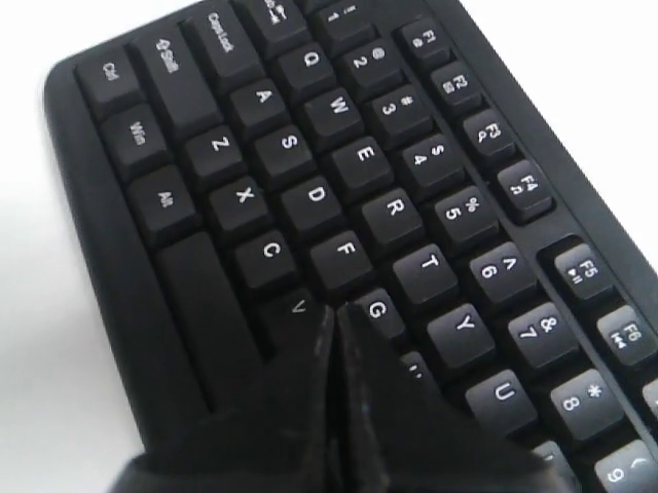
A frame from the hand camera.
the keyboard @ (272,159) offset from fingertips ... 18 mm left; 39 mm up; 49 mm forward
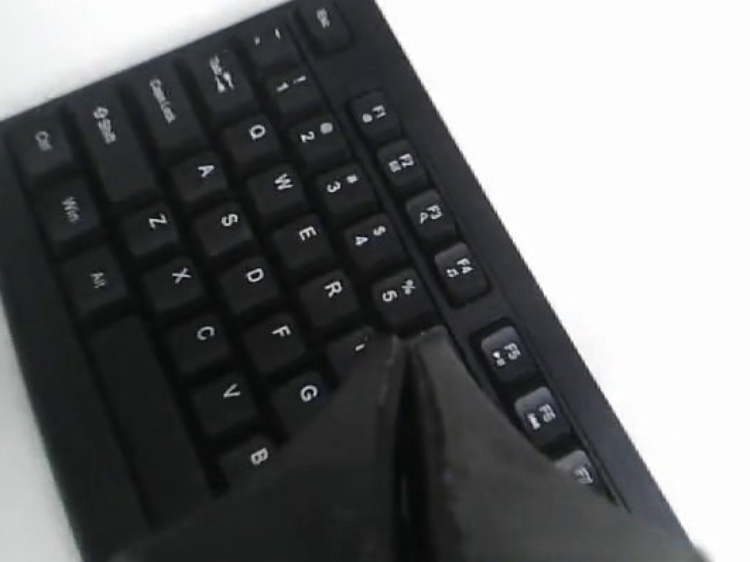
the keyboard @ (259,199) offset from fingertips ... 42 mm left; 9 mm up; 98 mm forward
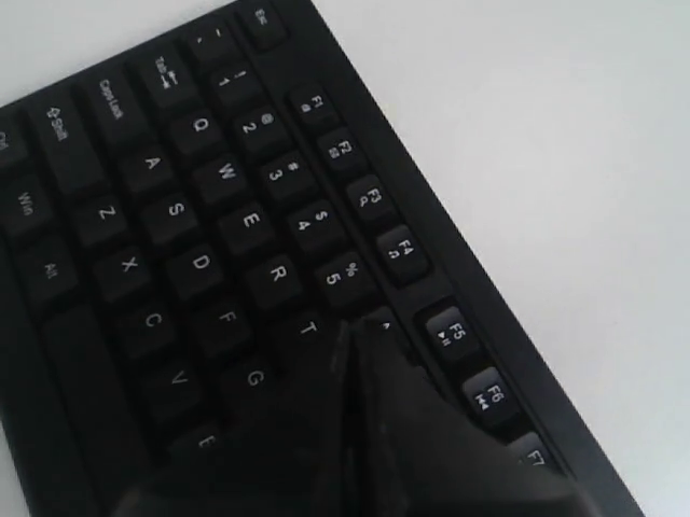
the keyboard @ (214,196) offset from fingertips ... 41 mm left; 28 mm up; 58 mm forward
